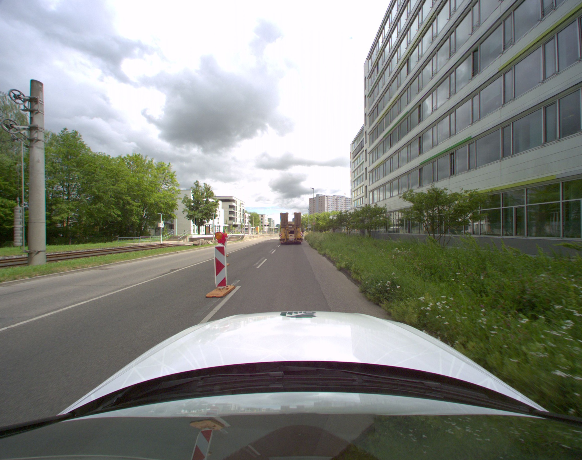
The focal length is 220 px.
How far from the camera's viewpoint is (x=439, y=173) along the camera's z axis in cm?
2256

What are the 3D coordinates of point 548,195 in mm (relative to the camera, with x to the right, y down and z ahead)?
(14524, -1876, 12473)

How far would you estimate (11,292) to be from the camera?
6003 millimetres

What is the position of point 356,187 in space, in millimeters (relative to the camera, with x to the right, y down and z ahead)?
(20058, -13146, 70619)

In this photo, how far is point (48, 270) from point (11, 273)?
0.85m

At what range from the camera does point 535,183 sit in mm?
11790

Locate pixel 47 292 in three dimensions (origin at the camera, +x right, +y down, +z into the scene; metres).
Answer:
(-6.64, 1.68, 5.83)

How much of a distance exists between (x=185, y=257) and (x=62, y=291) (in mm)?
7870

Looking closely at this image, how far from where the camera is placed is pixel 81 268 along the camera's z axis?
9.12 meters

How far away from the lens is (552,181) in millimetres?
11012

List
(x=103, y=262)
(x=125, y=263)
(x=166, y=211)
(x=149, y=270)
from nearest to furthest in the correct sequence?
1. (x=149, y=270)
2. (x=103, y=262)
3. (x=125, y=263)
4. (x=166, y=211)

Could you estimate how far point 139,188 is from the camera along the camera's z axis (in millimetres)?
39026

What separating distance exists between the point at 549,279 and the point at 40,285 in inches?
458

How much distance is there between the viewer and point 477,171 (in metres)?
15.5

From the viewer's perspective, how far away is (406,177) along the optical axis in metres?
24.9

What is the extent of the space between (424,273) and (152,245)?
3228cm

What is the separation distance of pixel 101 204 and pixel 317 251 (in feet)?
118

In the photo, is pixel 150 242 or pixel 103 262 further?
pixel 150 242

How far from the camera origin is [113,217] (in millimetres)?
34516

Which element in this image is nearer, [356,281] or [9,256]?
[356,281]

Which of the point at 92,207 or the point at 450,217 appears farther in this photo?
the point at 92,207

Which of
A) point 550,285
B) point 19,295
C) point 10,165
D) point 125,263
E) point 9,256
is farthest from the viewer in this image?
point 10,165

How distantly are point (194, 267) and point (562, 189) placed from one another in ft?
59.2
